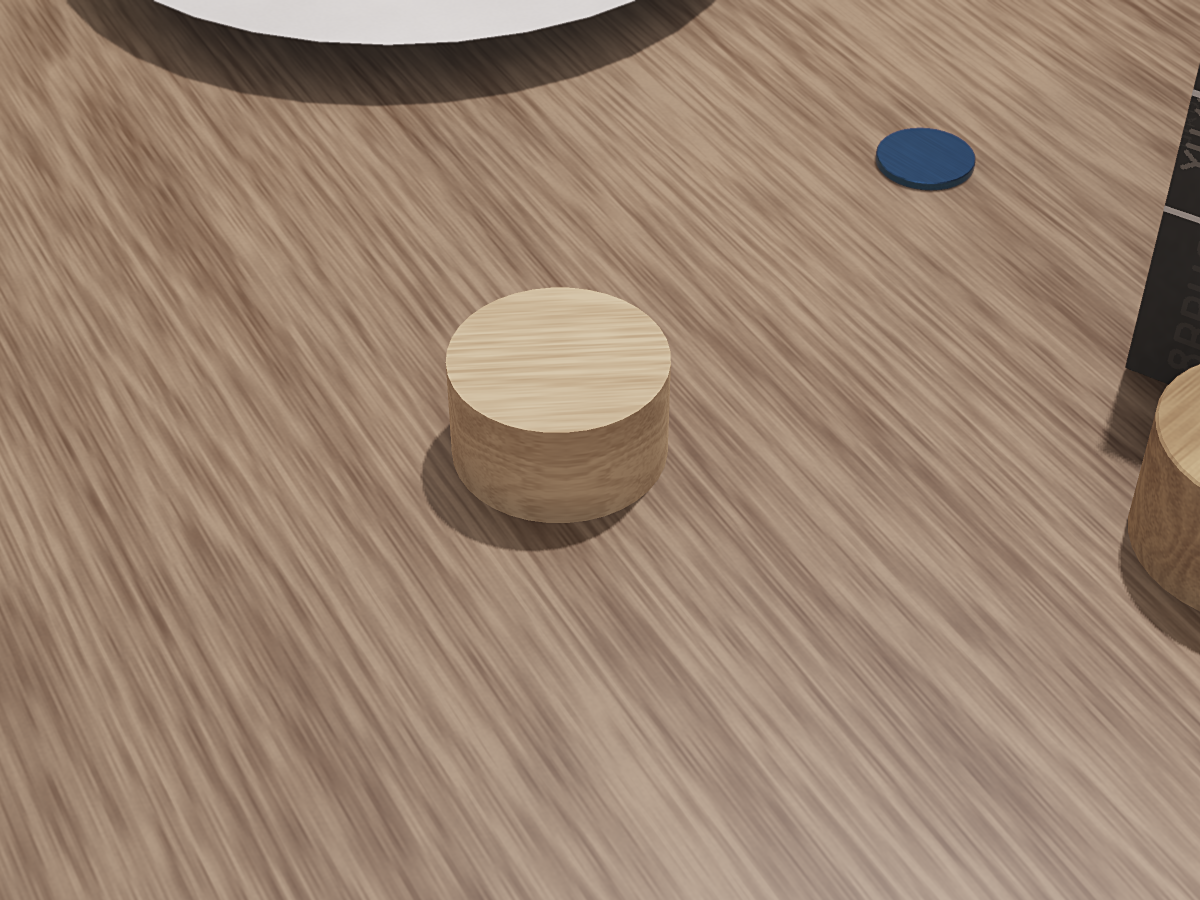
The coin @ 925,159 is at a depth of 41 centimetres.
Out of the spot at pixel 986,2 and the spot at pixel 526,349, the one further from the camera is the spot at pixel 986,2.
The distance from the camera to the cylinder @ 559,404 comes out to 32 centimetres.
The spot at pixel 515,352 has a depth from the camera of 33 centimetres.
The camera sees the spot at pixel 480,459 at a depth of 33 centimetres.
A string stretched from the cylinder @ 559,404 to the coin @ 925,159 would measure 13 centimetres.
